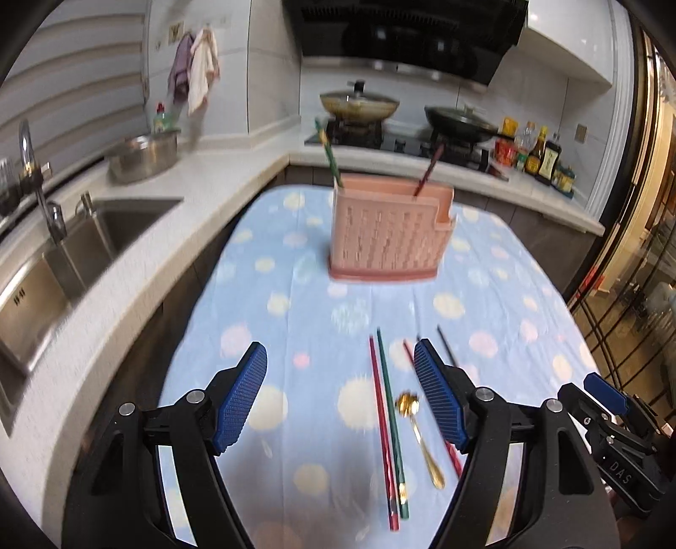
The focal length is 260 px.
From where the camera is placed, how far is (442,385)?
8.2cm

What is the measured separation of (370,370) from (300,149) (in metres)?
0.711

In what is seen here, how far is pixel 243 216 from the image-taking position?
531 millimetres

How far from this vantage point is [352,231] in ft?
1.128

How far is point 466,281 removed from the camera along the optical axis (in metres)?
0.420

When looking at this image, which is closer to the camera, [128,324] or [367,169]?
[128,324]

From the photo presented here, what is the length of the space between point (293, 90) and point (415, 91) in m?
0.579

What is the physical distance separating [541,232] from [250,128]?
110.5cm

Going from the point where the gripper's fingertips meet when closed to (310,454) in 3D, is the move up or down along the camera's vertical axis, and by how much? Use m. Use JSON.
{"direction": "down", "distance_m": 0.141}

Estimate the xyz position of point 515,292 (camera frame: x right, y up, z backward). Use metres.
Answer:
(0.333, -0.034, -0.409)

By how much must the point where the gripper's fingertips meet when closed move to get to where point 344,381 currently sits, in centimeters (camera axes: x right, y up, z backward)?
(0.6, -8.6, -14.4)

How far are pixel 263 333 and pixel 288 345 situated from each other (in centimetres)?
3.7

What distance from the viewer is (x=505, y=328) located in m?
0.343

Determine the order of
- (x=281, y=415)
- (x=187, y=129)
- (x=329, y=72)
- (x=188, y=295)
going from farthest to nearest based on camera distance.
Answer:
(x=329, y=72) > (x=187, y=129) > (x=188, y=295) > (x=281, y=415)

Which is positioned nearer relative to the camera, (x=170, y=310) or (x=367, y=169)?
(x=170, y=310)

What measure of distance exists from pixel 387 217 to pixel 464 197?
22.55 inches

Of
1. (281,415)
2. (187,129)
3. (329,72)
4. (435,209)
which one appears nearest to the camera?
(281,415)

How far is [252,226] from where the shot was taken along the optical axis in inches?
19.38

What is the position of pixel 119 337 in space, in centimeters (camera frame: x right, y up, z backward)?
(-26.4, -7.7, -22.3)

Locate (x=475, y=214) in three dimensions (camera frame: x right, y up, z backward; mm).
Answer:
(361, 158, -611)

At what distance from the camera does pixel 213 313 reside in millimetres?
324

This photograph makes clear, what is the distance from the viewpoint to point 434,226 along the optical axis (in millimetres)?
345

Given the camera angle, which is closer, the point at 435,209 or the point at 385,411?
the point at 385,411

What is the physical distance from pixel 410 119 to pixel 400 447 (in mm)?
1317

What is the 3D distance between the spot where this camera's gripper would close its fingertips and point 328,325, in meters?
0.203

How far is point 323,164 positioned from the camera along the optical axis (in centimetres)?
74.9

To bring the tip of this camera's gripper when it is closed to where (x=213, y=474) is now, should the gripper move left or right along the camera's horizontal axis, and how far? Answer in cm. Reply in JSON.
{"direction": "left", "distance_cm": 3.0}
